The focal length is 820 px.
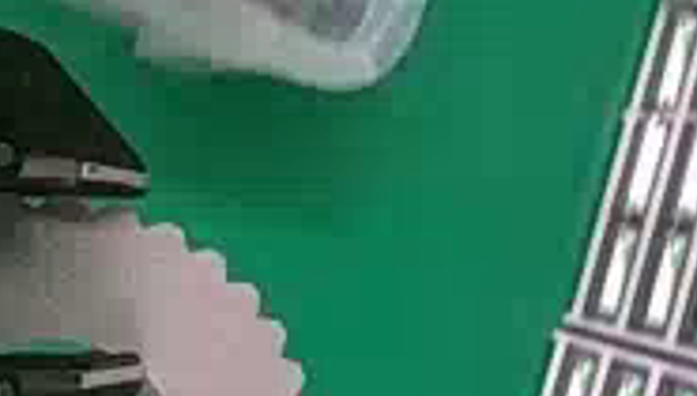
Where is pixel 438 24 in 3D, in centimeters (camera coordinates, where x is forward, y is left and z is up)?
(50.6, -5.7, 10.5)

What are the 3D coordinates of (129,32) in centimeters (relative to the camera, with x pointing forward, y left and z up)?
(40.9, 10.0, 7.7)

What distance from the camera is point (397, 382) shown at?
51.3 centimetres

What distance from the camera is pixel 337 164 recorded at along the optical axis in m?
0.476

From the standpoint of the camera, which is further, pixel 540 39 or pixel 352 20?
pixel 540 39

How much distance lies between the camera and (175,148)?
0.425 metres

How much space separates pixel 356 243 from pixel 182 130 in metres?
0.121

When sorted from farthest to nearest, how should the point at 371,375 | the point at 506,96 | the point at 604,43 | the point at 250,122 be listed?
1. the point at 604,43
2. the point at 506,96
3. the point at 371,375
4. the point at 250,122

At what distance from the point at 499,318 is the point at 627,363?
3.68 inches

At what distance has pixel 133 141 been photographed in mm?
415

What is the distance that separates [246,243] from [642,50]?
1.141ft

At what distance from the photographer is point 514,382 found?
570 mm

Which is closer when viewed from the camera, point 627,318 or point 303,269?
point 303,269

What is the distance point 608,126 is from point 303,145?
0.257m

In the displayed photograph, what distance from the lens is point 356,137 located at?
0.482m

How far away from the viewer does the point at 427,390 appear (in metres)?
0.527

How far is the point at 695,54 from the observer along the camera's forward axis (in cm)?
56.4

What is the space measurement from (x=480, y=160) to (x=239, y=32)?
0.926 ft

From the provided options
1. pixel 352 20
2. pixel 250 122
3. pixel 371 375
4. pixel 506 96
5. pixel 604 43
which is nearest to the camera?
pixel 352 20

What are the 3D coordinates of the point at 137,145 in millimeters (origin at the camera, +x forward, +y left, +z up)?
(415, 100, 24)

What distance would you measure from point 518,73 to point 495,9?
1.78 inches

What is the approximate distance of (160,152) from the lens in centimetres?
42.2
